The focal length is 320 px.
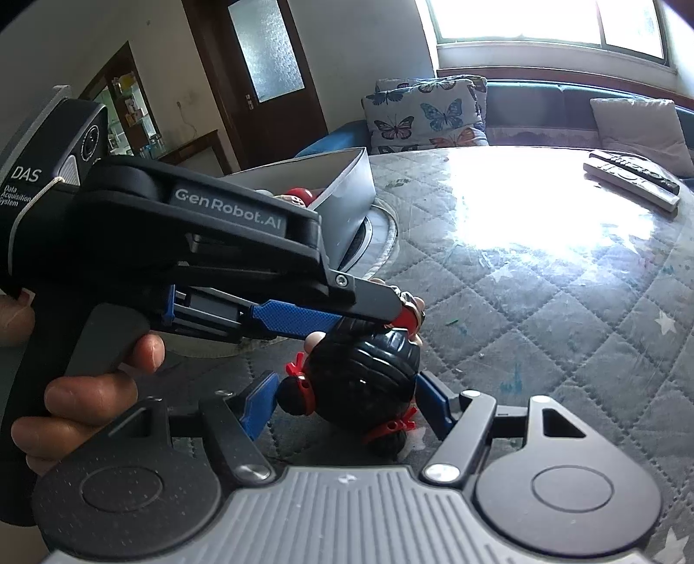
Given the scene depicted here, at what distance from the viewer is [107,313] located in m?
0.102

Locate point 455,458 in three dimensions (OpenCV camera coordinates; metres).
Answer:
(0.023, 0.034, 0.061)

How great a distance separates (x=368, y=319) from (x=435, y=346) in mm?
77

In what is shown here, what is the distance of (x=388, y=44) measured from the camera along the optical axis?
1436 mm

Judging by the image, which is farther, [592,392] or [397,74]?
[397,74]

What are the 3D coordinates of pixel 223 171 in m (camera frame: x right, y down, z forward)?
(-1.050, -1.095, 2.443)

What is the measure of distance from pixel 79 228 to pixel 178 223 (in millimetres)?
37

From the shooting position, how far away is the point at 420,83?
54.85 inches

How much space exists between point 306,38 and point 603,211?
2.081 m

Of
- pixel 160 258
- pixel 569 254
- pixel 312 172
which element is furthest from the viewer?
pixel 312 172

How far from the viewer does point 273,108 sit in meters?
2.119

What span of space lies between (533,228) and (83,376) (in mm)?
345

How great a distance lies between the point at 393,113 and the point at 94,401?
1.683m

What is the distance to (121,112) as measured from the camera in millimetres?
2388

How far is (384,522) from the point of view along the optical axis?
0.044 m

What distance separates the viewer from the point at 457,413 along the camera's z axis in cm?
9.1

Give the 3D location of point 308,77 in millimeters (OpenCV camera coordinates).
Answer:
(-249, -1454, 1722)

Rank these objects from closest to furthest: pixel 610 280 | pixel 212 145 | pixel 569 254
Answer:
pixel 610 280 → pixel 569 254 → pixel 212 145

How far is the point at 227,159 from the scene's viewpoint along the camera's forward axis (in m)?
2.382

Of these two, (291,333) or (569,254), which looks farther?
(569,254)

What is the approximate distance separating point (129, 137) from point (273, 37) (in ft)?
6.509

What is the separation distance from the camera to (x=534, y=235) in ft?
0.845

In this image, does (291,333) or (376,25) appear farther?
(376,25)
